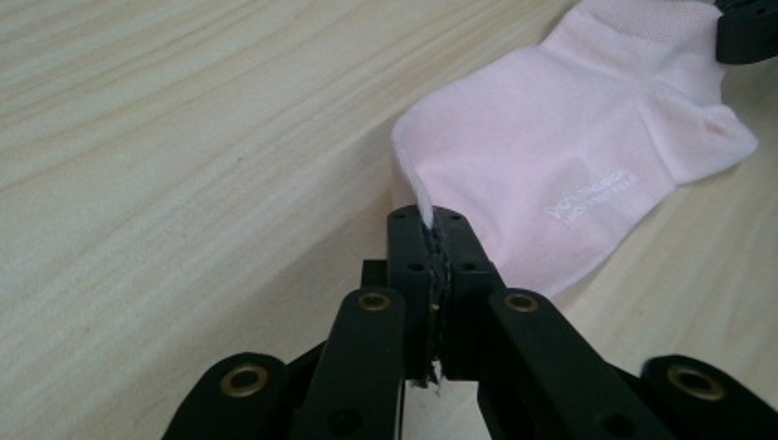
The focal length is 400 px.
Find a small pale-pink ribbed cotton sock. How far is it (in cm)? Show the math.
Pixel: (553, 143)
Edge pixels: (521, 50), (630, 228)
Size in the image = sqrt((630 - 521)**2 + (228 - 50)**2) = 209 px
Physical size ~ 7.8 cm
Depth = focal length * physical size / size in the image = 400 * 7.8 / 209 = 14.9 cm
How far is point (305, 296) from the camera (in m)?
0.115
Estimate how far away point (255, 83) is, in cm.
13.5
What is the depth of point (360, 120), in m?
0.139
